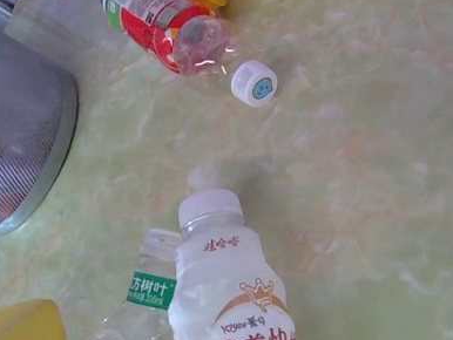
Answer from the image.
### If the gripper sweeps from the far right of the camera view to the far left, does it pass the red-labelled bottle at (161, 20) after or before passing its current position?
after

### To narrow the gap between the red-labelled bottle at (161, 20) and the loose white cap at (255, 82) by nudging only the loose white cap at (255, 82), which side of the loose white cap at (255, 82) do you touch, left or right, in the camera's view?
right

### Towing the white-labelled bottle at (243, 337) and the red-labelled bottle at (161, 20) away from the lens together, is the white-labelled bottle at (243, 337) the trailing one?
yes

